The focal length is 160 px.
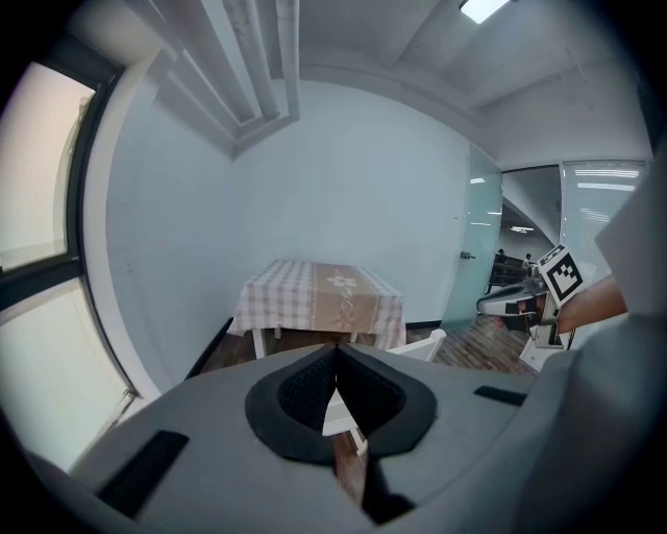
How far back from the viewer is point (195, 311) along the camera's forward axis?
815 mm

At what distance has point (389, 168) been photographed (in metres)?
1.288

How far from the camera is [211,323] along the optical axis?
1003mm

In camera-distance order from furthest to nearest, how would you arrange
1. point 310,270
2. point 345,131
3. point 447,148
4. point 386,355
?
1. point 447,148
2. point 345,131
3. point 310,270
4. point 386,355

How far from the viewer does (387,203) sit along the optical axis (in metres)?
1.366

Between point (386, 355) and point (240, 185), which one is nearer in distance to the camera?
point (386, 355)

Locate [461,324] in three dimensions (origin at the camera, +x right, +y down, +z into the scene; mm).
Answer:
(1746, 816, 1778)

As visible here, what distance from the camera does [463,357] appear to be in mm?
1256

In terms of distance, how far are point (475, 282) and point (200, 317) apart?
289.4cm

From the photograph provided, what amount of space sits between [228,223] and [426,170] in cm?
197.3

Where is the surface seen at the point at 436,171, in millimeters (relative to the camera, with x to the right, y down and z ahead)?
(1074, -1018, 1367)

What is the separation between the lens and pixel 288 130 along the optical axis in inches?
42.40

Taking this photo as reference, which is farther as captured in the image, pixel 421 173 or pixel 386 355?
pixel 421 173

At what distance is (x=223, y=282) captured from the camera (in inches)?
47.11

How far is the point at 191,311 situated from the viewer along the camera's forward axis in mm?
773

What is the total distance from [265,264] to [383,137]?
160.7 cm

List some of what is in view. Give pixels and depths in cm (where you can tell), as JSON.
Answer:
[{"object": "glass door", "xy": [482, 245]}, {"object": "table", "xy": [317, 298], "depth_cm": 73.3}]

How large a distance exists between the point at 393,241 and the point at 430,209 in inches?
22.52
